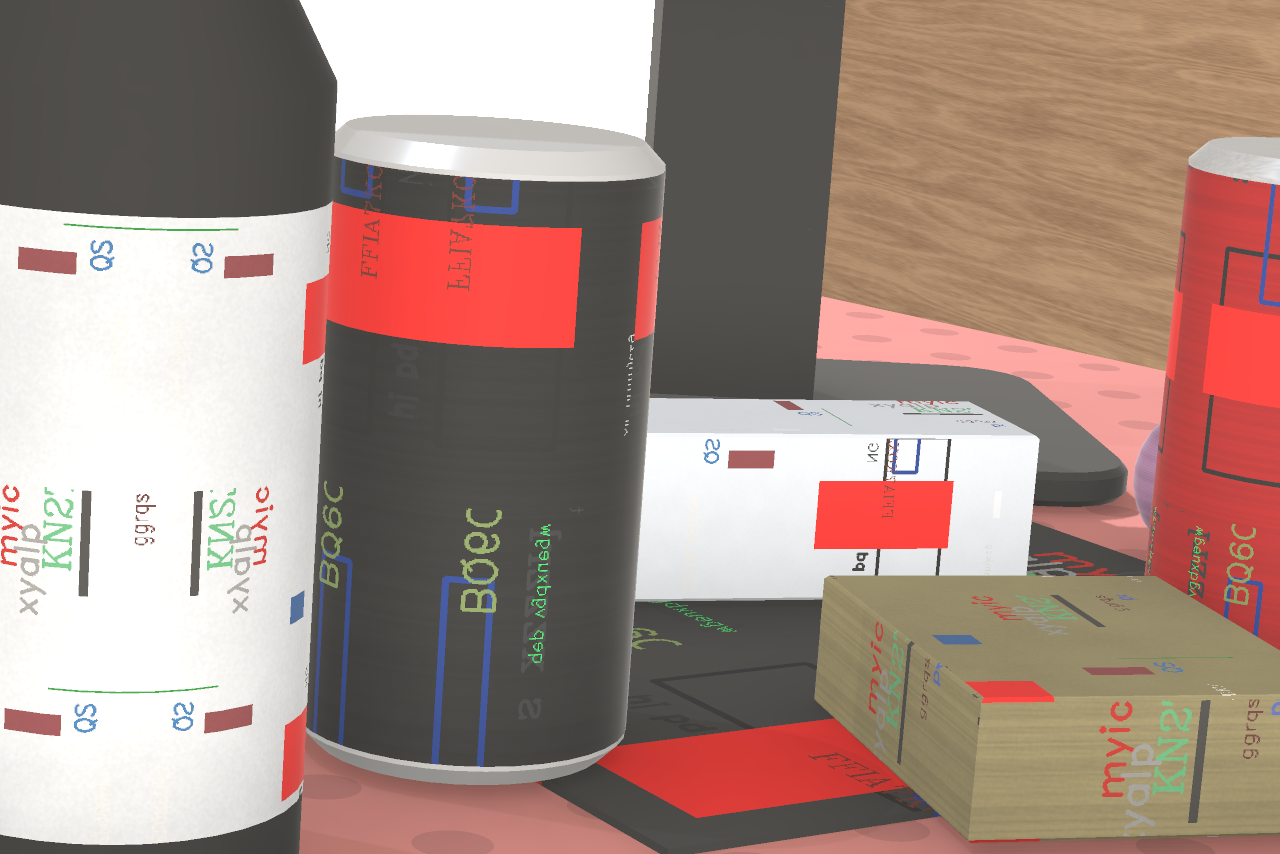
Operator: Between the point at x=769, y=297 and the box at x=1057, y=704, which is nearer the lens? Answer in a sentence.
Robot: It's the box at x=1057, y=704.
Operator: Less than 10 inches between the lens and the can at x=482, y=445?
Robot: no
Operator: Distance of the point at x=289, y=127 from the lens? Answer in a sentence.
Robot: It's 19.4 inches away.
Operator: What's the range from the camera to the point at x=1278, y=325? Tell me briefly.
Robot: 25.5 inches from the camera.
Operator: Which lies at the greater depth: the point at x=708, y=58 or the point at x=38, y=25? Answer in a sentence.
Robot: That would be the point at x=708, y=58.
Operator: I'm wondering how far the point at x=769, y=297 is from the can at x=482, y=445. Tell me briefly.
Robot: Somewhere around 14.9 inches.
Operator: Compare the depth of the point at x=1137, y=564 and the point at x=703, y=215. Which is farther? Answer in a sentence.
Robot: It's the point at x=703, y=215.
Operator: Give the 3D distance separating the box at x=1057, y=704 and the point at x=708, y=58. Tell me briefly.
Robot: Best guess: 15.4 inches.
